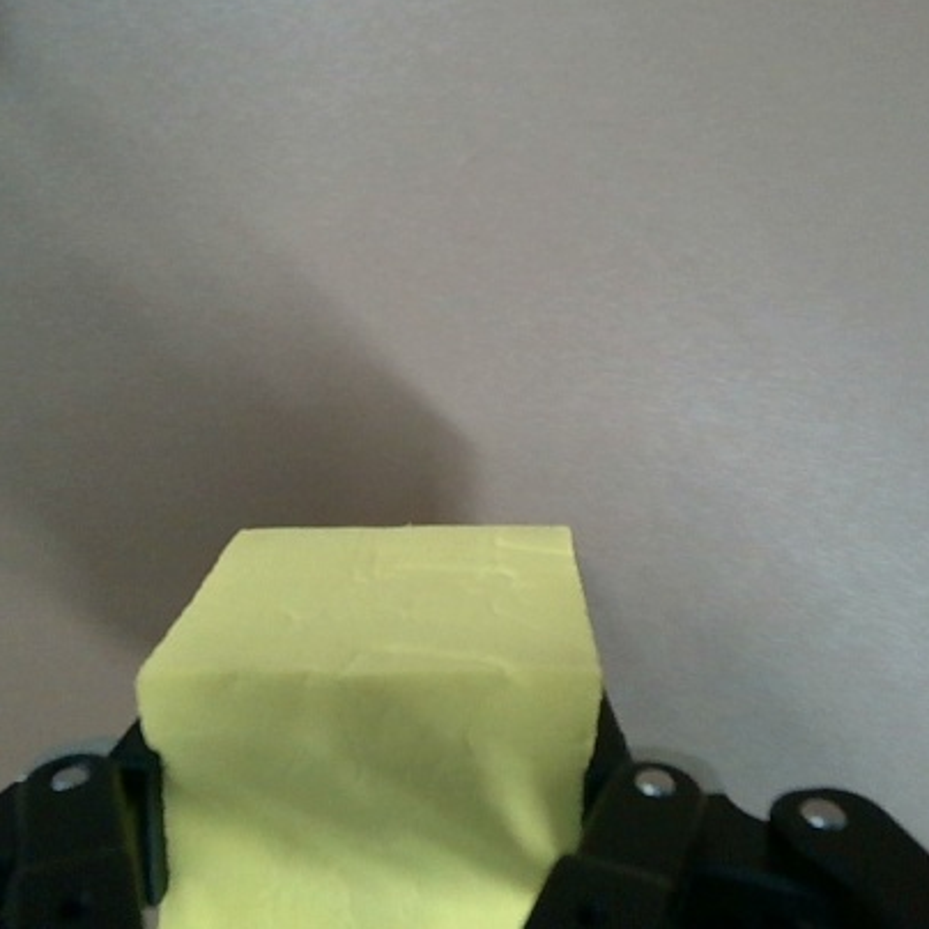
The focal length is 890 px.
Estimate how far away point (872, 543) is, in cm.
21.4
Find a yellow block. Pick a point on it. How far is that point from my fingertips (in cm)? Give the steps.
Where the fingertips would meet: at (390, 723), depth ≈ 16.4 cm
Yellow block: at (371, 700), depth ≈ 11.7 cm
Forward = object depth - fingertip depth = 11.7 - 16.4 = -4.7 cm
Right of the fingertips ≈ 0.0 cm
Down from the fingertips ≈ -2.1 cm
Total distance = √(forward² + right² + down²) = √((-4.7)² + 0.0² + (-2.1)²) = 5.1 cm
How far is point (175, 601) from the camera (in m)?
0.209
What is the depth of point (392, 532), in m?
0.168
